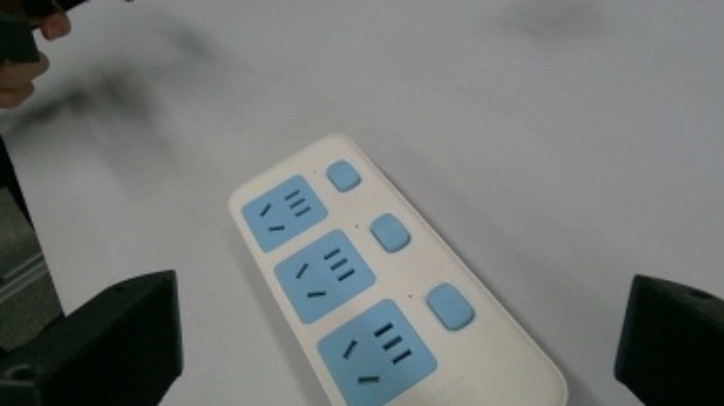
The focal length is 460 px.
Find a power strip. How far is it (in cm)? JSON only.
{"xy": [444, 388], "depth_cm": 15.2}
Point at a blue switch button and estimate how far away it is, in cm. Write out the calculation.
Pixel: (450, 308)
Edge pixels: (435, 289), (465, 324)
Span in the image = √((465 − 435)² + (324 − 289)²) = 46 px
Physical span ≈ 1.7 cm
Distance = focal length × physical span / span in the image = 460 × 1.7 / 46 = 17.0 cm
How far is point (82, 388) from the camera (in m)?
0.062
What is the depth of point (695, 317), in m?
0.074
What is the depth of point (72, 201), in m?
0.305
